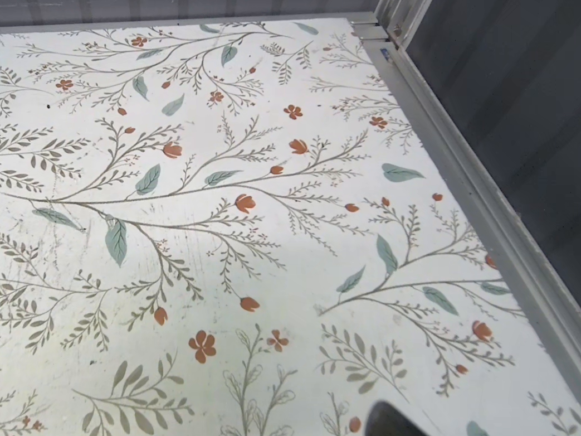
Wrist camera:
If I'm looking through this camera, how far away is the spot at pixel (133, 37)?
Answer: 36.1 cm
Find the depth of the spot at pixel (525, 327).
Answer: 29.2 cm
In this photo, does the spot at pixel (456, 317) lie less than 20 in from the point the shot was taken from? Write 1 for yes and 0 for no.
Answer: 1
